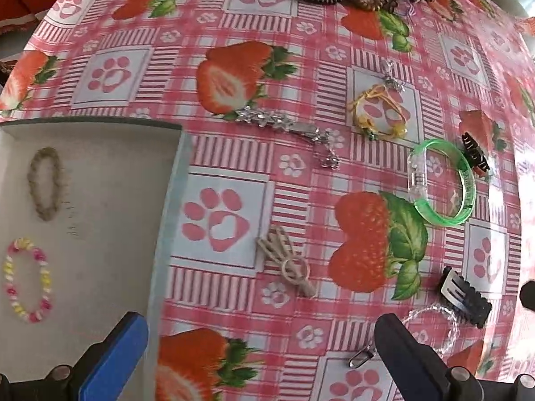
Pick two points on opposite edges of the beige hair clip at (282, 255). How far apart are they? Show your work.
Physical span ≈ 5.6 cm
Endpoints: (267, 233), (310, 296)
Span in pixels = sqrt((310 - 267)^2 + (296 - 233)^2) = 76 px
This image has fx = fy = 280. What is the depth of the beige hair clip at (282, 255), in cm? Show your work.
Distance = focal length * physical span / span in pixels = 280 * 5.6 / 76 = 20.6 cm
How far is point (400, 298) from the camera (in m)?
0.195
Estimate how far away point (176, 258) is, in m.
0.191
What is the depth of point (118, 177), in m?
0.187
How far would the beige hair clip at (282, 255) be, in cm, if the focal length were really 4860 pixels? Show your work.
Distance = focal length * physical span / span in pixels = 4860 * 5.6 / 76 = 358.1 cm
